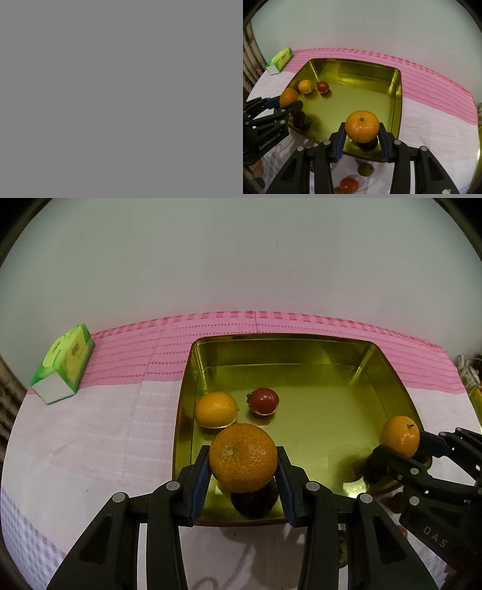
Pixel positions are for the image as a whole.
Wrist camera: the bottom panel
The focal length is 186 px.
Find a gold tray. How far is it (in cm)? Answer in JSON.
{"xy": [301, 340], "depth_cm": 20.0}
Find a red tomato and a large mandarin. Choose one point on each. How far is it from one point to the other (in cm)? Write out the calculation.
Red tomato: at (264, 400), depth ≈ 17.6 cm
Large mandarin: at (242, 457), depth ≈ 9.3 cm
Gap across the image ≈ 3.6 cm
Depth gap = 17.6 − 9.3 = 8.3 cm
Distance = √(gap across the image² + depth gap²) = √(3.6² + 8.3²) = 9.0 cm
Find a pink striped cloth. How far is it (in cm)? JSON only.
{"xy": [301, 322], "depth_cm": 28.9}
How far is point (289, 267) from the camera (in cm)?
23.5
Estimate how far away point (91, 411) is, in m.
0.193
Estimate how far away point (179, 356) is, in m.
0.246
